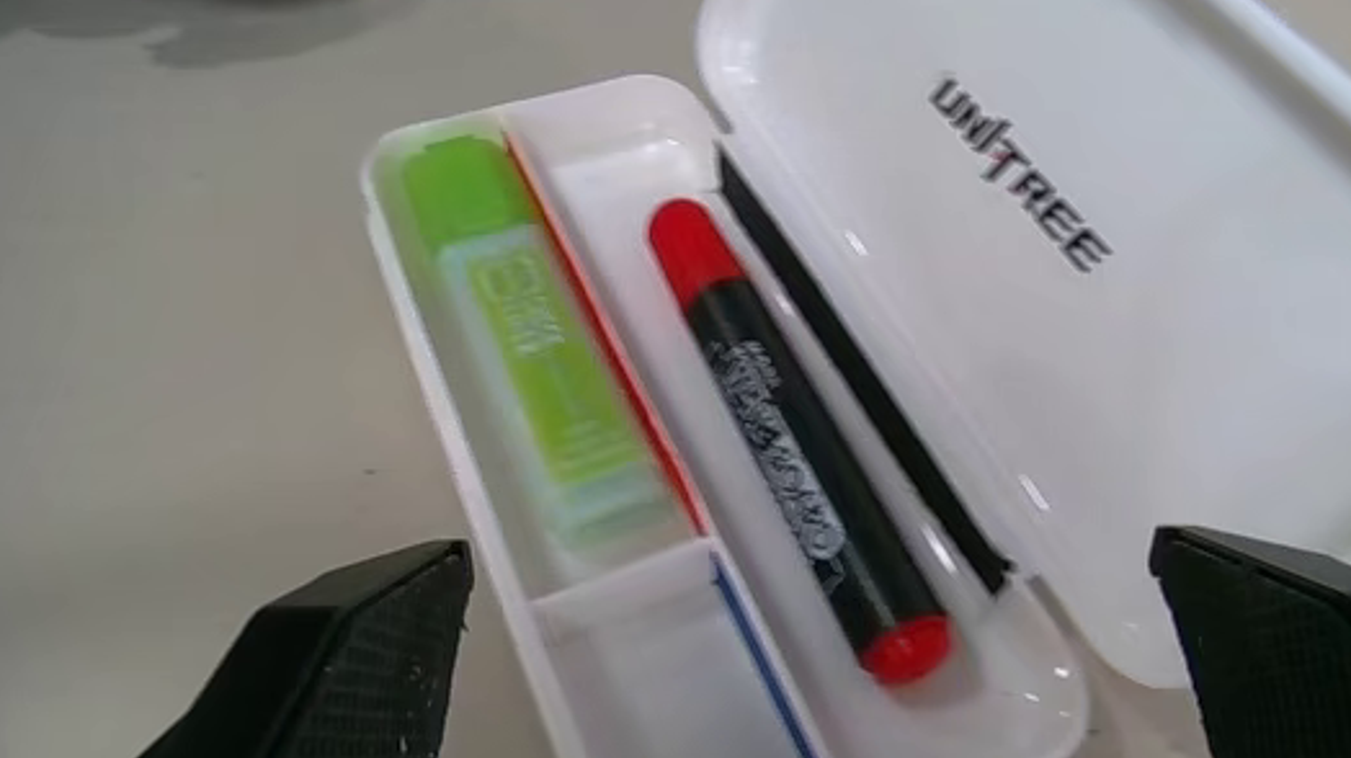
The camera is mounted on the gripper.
I'm trying to figure out the layout here. Is the red marker at <885, 604> on the left or the right of the green marker at <591, 475> in the photo? Answer: right
In this gripper camera view, is the red marker at <885, 604> narrow enough to fit between fingers that open to 3 centimeters? Answer: yep
Is the 5.1 centimeters opening of the gripper too small for the green marker at <591, 475>? Answer: nope
